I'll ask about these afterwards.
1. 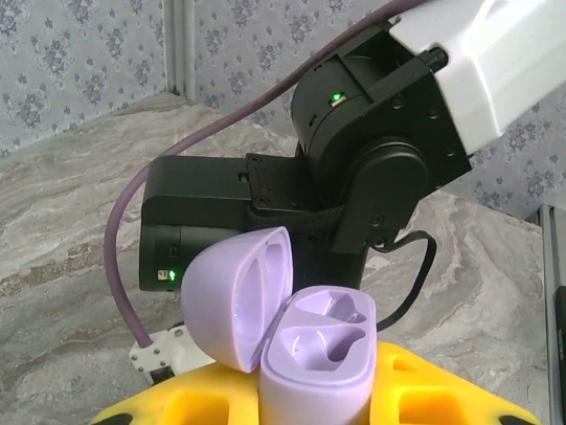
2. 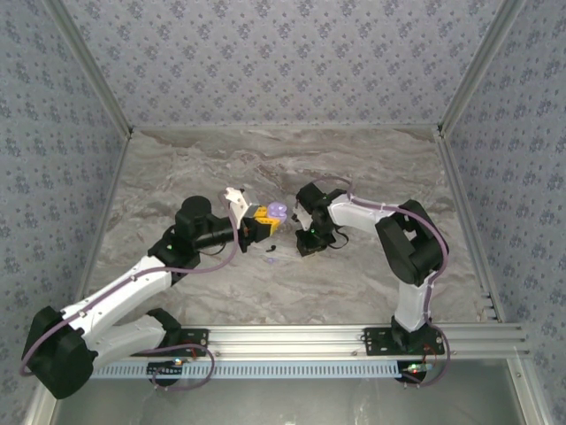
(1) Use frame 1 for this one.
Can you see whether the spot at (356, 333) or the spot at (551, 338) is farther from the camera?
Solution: the spot at (551, 338)
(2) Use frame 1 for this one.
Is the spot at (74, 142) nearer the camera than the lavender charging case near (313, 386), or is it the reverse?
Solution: the lavender charging case near (313, 386)
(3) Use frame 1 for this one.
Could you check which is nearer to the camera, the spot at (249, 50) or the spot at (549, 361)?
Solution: the spot at (549, 361)
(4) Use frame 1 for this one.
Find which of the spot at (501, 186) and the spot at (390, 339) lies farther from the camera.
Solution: the spot at (501, 186)
